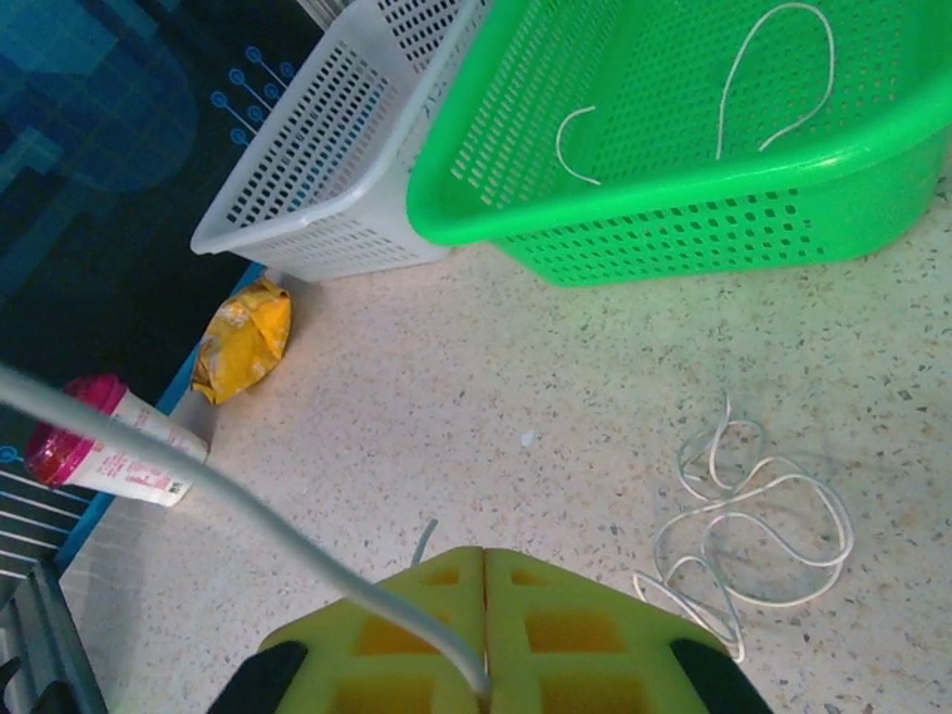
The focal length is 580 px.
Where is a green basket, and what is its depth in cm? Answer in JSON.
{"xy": [699, 197], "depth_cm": 19.9}
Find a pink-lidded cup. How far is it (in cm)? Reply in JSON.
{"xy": [61, 457], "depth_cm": 42.4}
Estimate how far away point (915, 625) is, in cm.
18.0
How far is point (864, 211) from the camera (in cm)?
21.4
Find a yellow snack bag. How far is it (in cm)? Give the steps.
Pixel: (246, 335)
Opposite edges: (204, 393), (283, 290)
Apparent size = sqrt((283 - 204)^2 + (393 - 290)^2) = 130 px
Actual size: about 11.0 cm
Distance from the camera = focal length * actual size / apparent size = 580 * 11.0 / 130 = 49.1 cm
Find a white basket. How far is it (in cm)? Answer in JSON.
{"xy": [348, 197], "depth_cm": 34.7}
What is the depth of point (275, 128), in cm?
56.4
